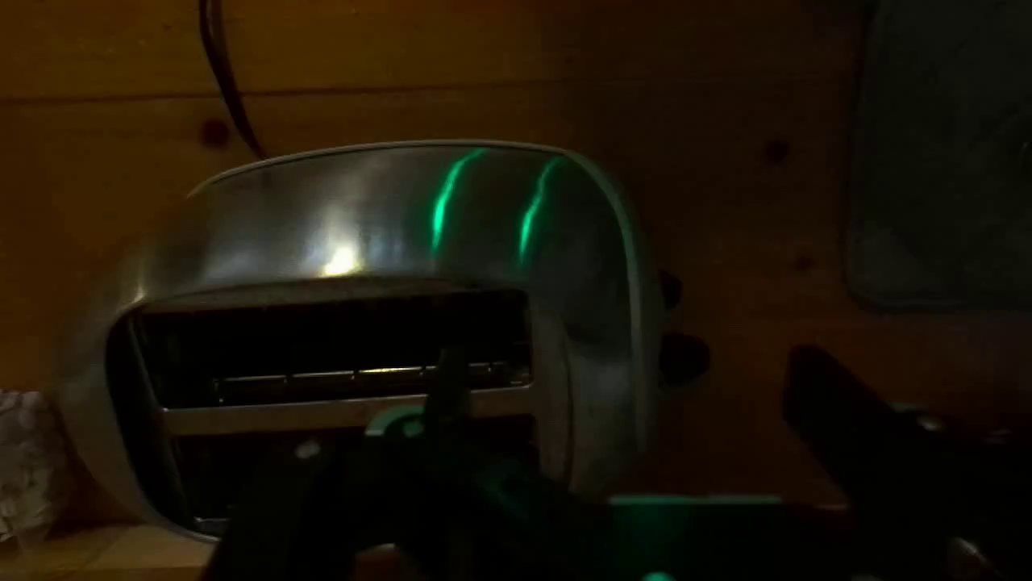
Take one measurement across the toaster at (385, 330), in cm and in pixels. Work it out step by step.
Actual span ~ 22.3 cm
Endpoints: (61, 368), (660, 299)
Span in the image = sqrt((660 - 61)**2 + (368 - 299)**2) = 603 px
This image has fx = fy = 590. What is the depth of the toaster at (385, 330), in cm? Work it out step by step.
Distance from the camera = focal length * actual span / span in the image = 590 * 22.3 / 603 = 21.8 cm
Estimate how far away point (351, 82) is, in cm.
35.0
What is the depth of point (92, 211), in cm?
37.5
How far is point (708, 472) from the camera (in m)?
0.43
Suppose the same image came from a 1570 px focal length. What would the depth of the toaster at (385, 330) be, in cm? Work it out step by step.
Distance from the camera = focal length * actual span / span in the image = 1570 * 22.3 / 603 = 58.1 cm
